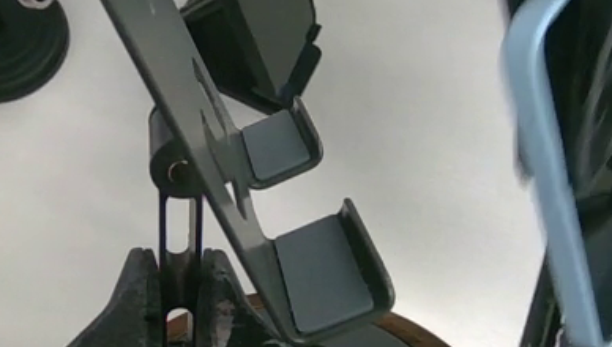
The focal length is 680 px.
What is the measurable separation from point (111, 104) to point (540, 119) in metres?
0.340

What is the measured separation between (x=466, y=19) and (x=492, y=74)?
0.175 ft

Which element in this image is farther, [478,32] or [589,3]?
[478,32]

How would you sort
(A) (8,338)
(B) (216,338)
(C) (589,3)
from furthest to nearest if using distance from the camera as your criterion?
(A) (8,338)
(C) (589,3)
(B) (216,338)

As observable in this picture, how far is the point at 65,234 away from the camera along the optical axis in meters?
0.453

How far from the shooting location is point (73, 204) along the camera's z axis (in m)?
0.462

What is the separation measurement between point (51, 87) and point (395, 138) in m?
0.262

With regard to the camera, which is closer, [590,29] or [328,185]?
[590,29]

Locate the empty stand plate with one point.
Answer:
[144,3]

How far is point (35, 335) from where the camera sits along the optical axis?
42.4 centimetres

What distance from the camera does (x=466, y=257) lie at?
50.5 centimetres

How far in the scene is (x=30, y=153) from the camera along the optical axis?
1.543ft

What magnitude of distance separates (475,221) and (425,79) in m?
0.118

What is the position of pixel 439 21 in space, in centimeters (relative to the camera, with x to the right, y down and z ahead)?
(10.5, -12.4, 58.1)

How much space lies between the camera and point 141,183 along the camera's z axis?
1.566 ft

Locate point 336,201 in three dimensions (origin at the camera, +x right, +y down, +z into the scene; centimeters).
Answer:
(2.0, 2.0, 50.2)

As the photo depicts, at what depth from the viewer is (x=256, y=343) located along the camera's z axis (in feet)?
0.304

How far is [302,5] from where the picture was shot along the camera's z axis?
475 mm
